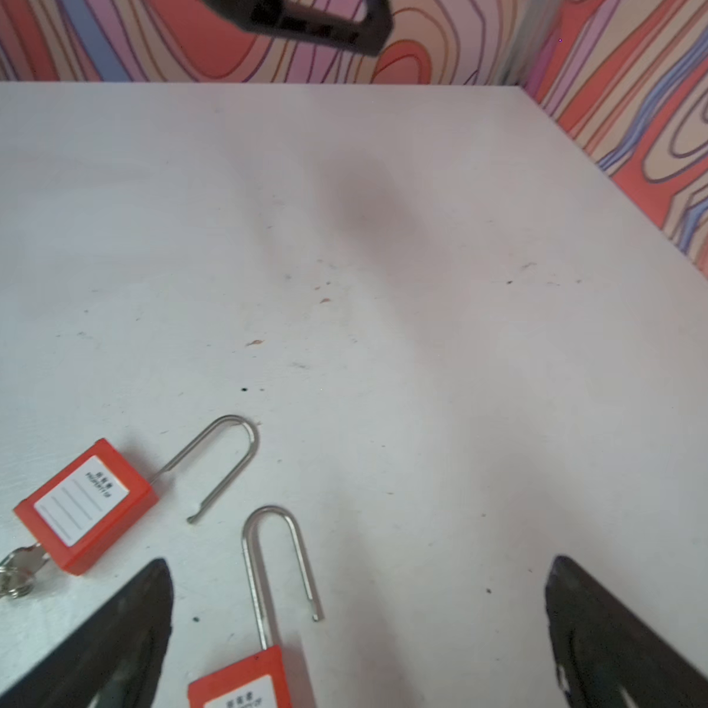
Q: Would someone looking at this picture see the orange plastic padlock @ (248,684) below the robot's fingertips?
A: Yep.
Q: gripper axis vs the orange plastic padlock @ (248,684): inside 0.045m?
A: nope
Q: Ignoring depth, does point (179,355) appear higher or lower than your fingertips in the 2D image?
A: Higher.
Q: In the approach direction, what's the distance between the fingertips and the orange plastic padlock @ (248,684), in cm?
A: 2.9cm.
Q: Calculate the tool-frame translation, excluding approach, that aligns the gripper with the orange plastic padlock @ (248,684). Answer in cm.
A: 4.2cm left / 10.3cm down.
